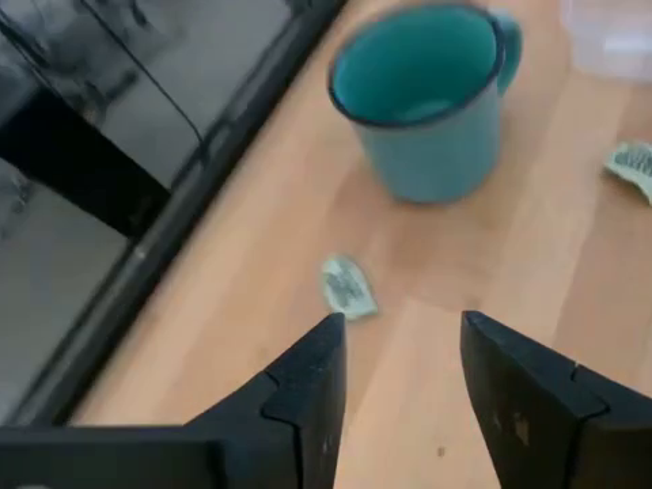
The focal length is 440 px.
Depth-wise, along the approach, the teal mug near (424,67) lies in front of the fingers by 0.26 m.
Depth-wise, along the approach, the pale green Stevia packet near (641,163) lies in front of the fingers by 0.19 m.
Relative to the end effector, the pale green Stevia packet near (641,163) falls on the right.
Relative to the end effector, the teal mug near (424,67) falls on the right.
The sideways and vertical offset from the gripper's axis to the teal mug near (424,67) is 0.04 m to the right and 0.07 m up.
